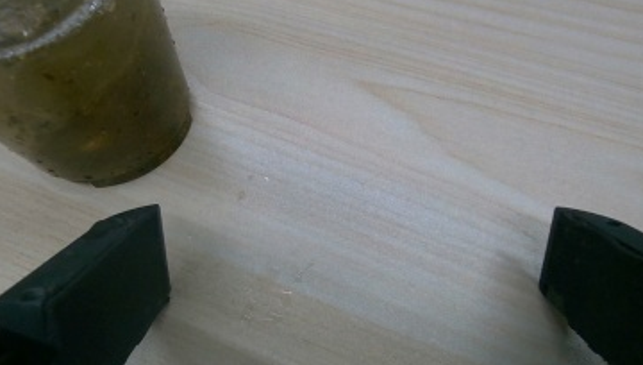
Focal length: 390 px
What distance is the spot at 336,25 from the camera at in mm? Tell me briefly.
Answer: It's about 142 mm away.
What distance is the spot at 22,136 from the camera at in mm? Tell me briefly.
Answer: It's about 84 mm away.
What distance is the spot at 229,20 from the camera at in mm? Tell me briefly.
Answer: It's about 144 mm away.
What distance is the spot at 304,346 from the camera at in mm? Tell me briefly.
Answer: It's about 91 mm away.
